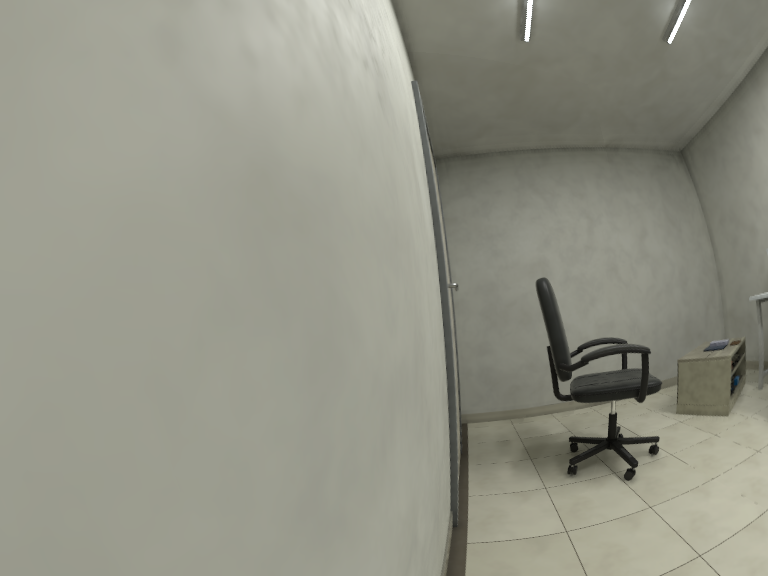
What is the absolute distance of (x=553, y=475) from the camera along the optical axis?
119.3 cm

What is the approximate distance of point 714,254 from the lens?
74.47 inches

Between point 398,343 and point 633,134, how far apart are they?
3574 mm

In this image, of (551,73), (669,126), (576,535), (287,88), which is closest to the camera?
(287,88)

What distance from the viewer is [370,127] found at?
30.3 cm

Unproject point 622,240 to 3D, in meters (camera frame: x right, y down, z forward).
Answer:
(2.339, -0.466, 2.287)

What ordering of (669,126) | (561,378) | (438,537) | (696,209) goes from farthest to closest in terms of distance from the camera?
(696,209) > (669,126) > (561,378) > (438,537)

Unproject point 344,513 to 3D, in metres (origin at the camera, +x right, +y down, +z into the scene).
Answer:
(-0.023, 0.130, 0.139)

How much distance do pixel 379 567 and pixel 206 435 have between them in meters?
0.219

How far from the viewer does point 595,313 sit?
228.5cm

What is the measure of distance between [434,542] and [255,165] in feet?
2.380

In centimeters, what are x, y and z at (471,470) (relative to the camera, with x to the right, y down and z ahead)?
(50.7, 105.8, 147.7)

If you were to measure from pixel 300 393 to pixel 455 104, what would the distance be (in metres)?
2.563

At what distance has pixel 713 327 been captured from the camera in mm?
1820

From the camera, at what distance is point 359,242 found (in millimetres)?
227

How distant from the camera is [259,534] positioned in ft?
0.244

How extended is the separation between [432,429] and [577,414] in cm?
232.0

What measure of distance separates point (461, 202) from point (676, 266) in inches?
96.68

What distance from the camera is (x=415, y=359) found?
42.0cm

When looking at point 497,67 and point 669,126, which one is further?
point 669,126

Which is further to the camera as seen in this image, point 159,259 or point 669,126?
point 669,126

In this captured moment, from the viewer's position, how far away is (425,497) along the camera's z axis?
1.337 feet
